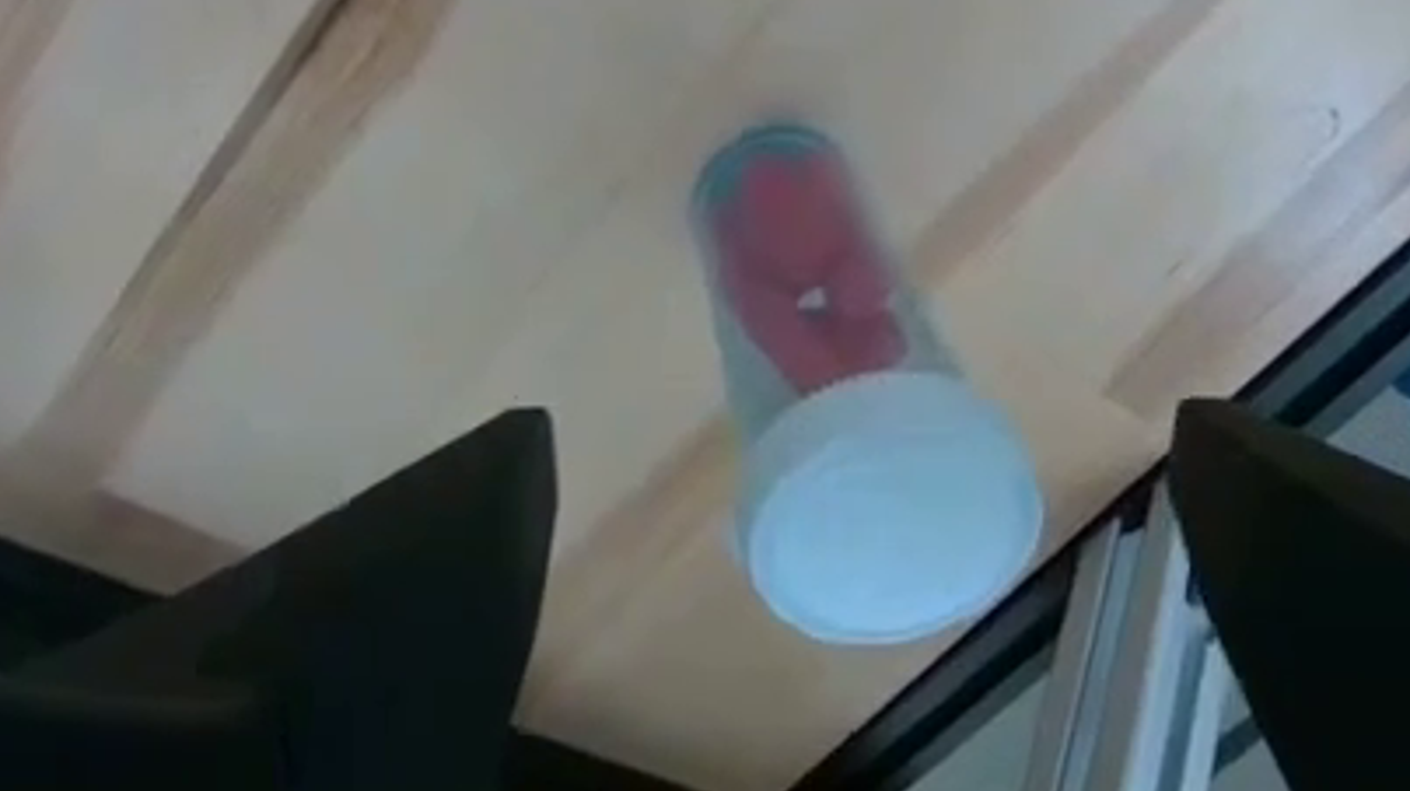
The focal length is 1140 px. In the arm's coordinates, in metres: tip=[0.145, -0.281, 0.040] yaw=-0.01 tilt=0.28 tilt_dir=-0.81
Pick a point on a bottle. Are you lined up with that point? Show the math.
Bottle: pixel (827, 393)
Spot straight below the gripper: (856, 453)
Offset right in the picture ≈ -0.005 m
Offset up in the picture ≈ 0.011 m
Picture right, in the arm's axes = (cos(yaw), sin(yaw)) = (cos(-0.01), sin(-0.01)) = (1.000, -0.010)
Picture up, in the arm's axes = (-sin(yaw), cos(yaw)) = (0.010, 1.000)
Move = offset right × picture right + offset up × picture up = -0.005 × (1.000, -0.010) + 0.011 × (0.010, 1.000) = (-0.005, 0.011) m
New position = tip + move = (0.145, -0.281) + (-0.005, 0.011) = (0.140, -0.270) m
Distance to move = √((-0.005)² + 0.011²) = 0.012 m
Lined up (within 0.02 m)? 0.012 < 0.02, so yes
